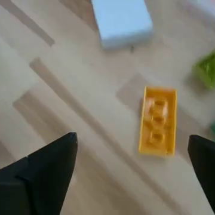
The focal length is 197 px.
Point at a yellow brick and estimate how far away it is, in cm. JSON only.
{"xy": [157, 121], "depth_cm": 18.6}
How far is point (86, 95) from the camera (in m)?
0.22
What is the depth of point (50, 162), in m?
0.07
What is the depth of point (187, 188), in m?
0.19
